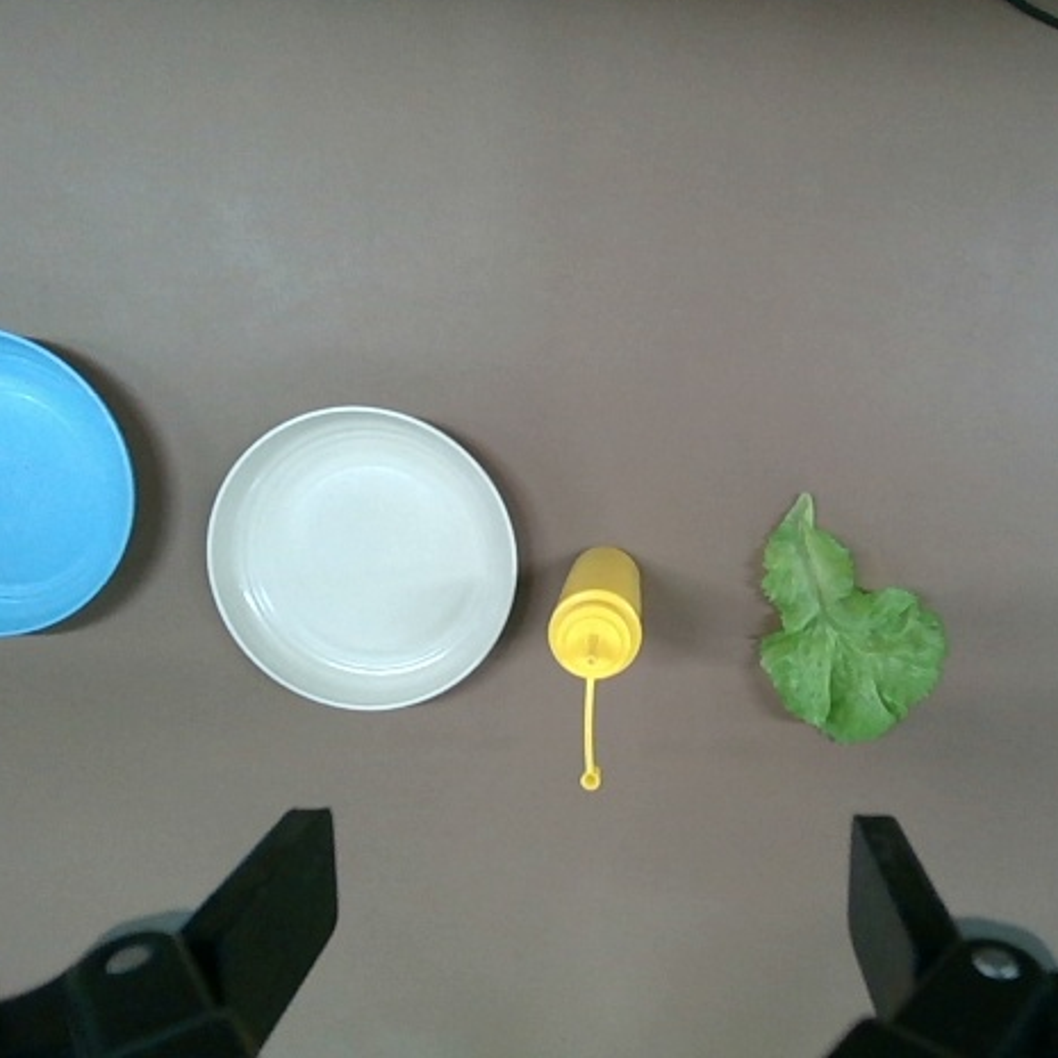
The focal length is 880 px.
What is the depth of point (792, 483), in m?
0.583
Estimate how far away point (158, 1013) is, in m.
0.096
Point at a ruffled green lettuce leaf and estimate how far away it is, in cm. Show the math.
Location: (847, 649)
Opposite edges: (762, 570), (912, 707)
Span in the image = sqrt((912 - 762)**2 + (707 - 570)**2) = 203 px
Real span ~ 14.0 cm
Distance from the camera = focal length * real span / span in the image = 880 * 14.0 / 203 = 60.7 cm
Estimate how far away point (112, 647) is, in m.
0.595
